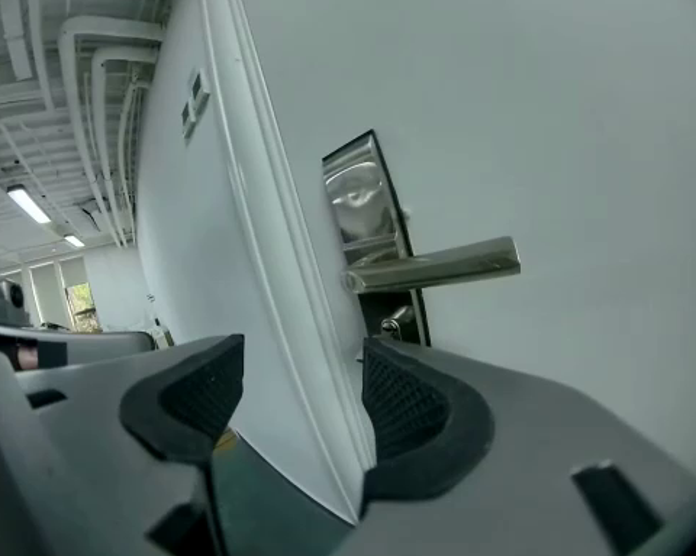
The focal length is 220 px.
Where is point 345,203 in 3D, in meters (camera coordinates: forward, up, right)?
(0.218, 0.077, -0.001)

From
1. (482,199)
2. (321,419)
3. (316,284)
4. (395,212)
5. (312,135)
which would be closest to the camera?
(482,199)

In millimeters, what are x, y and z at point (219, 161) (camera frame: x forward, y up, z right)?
(353, 234, -259)

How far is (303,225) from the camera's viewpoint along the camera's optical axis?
0.902 feet

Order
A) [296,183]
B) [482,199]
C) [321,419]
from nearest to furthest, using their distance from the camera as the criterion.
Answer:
1. [482,199]
2. [296,183]
3. [321,419]

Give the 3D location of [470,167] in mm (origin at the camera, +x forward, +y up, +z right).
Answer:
(151, 82, 100)

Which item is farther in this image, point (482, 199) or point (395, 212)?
point (395, 212)

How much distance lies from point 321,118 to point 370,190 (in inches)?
4.29

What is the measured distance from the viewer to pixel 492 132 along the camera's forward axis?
0.131 metres

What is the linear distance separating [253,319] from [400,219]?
39.0 cm

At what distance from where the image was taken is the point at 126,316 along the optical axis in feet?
9.842

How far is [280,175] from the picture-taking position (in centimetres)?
26.5

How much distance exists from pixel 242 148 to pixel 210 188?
0.212 meters

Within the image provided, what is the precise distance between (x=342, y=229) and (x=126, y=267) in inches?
206.25

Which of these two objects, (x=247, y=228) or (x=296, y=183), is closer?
(x=296, y=183)

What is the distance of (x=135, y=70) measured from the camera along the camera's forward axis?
0.475 meters

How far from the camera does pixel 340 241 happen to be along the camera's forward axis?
25.2cm

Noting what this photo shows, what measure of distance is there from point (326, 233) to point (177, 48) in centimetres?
91.4

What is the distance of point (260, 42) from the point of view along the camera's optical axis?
7.74 inches

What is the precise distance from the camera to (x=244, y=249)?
0.386 m

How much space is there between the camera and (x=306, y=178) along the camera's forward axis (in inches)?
9.73

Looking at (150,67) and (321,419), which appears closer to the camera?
(321,419)

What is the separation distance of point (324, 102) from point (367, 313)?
244 millimetres
